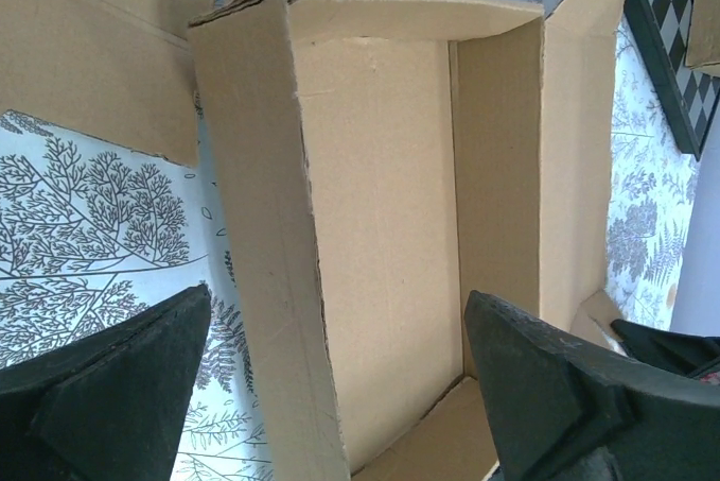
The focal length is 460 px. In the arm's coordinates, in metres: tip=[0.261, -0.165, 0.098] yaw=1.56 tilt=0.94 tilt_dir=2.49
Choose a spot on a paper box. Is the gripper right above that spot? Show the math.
Paper box: at (69, 54)
Where the gripper would land: (301, 290)
Error right in the image ≈ -0.058 m
Error up in the image ≈ 0.082 m
Image right, in the arm's axes = (cos(yaw), sin(yaw)) = (cos(1.56), sin(1.56)) = (0.011, 1.000)
Image up, in the arm's axes = (-sin(yaw), cos(yaw)) = (-1.000, 0.011)
Move = error right × image right + error up × image up = -0.058 × (0.011, 1.000) + 0.082 × (-1.000, 0.011) = (-0.083, -0.057) m
Goal = tip + move = (0.261, -0.165) + (-0.083, -0.057) = (0.178, -0.222) m
Length of the move = √((-0.083)² + (-0.057)²) = 0.101 m
Lined up (within 0.02 m)? 0.101 ≥ 0.02, so no
